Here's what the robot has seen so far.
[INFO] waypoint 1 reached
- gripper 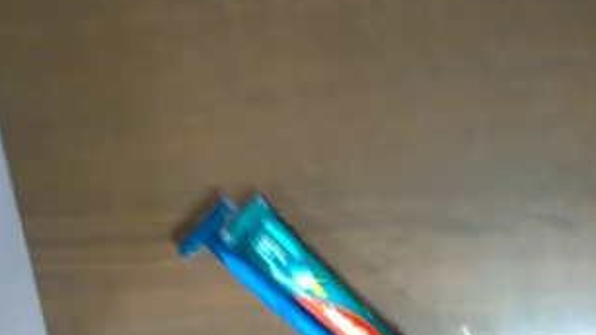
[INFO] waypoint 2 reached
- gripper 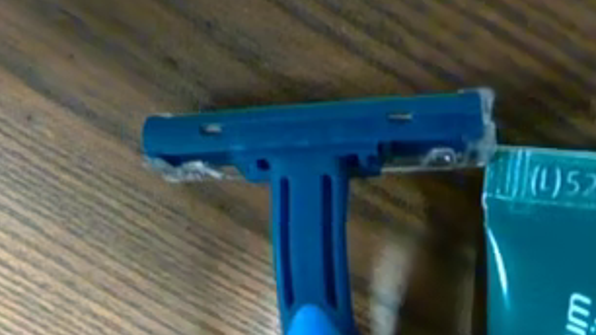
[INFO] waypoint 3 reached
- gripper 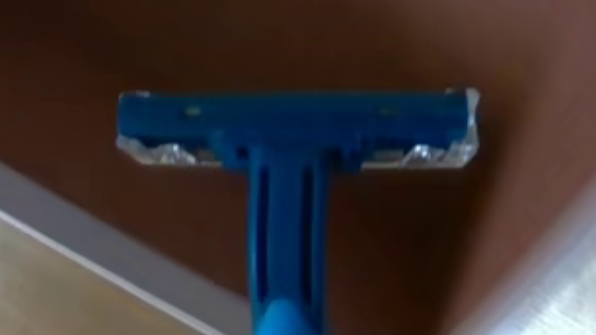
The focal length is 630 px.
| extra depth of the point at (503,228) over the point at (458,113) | 55 millimetres |
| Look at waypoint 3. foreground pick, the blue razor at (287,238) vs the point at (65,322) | The blue razor at (287,238) |
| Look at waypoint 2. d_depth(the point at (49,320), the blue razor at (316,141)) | 28 millimetres |
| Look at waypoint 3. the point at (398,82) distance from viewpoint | 194 millimetres |
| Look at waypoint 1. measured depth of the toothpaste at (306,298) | 354 millimetres |
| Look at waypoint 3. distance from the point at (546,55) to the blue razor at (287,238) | 126 millimetres |
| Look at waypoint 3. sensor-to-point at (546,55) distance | 182 millimetres |
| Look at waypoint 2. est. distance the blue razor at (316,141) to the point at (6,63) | 49 millimetres |
